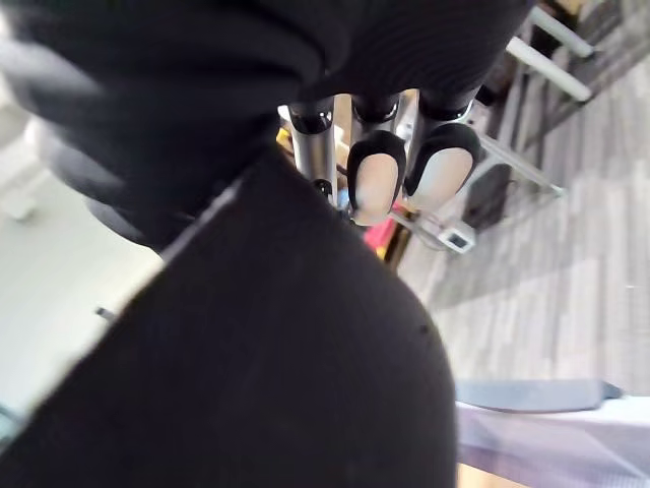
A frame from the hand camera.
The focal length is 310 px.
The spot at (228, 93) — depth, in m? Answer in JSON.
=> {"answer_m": 0.046}
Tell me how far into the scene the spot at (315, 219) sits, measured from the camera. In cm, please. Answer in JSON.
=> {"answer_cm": 6.3}
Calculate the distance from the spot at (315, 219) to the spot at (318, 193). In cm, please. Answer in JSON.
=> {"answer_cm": 0.8}
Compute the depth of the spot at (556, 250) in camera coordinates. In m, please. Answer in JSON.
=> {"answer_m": 1.025}
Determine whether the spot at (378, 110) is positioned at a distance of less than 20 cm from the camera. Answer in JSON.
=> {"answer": true}
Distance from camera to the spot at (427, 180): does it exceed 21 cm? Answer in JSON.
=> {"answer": false}
